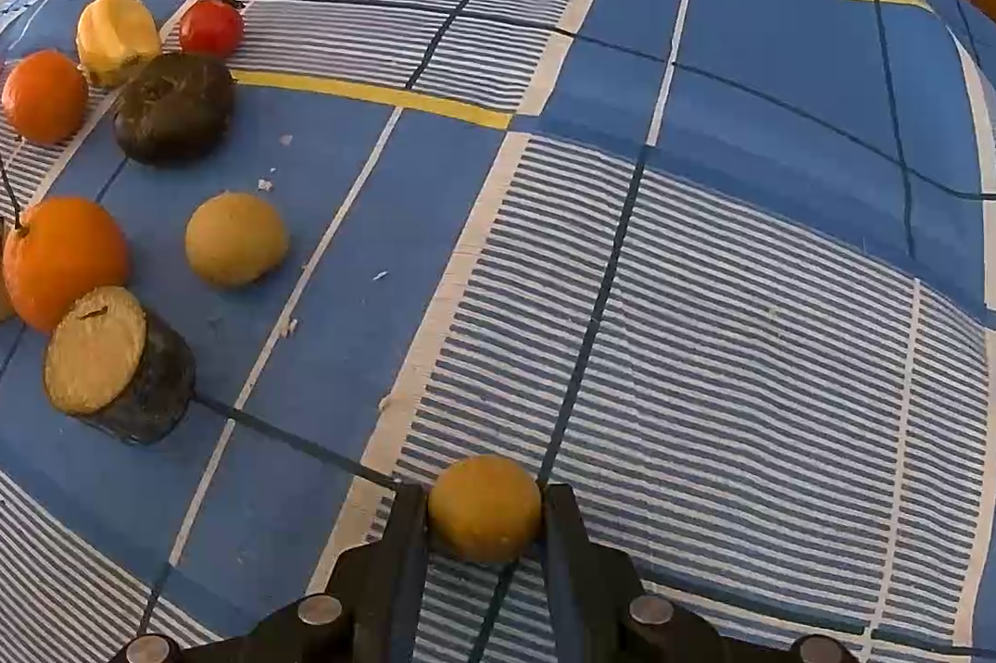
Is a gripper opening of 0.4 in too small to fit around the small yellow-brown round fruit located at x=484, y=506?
yes
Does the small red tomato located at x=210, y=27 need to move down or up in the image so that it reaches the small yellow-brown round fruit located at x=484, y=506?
down
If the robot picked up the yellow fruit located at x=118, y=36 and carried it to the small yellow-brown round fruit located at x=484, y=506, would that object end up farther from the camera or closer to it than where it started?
closer
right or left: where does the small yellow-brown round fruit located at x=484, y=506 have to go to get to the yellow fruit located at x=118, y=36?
left
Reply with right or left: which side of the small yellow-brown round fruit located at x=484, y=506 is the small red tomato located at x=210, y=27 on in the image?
left
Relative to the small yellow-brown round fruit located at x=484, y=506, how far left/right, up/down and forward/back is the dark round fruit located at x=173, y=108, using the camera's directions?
3.9 in to the left, 4.2 in up, 1.6 in forward
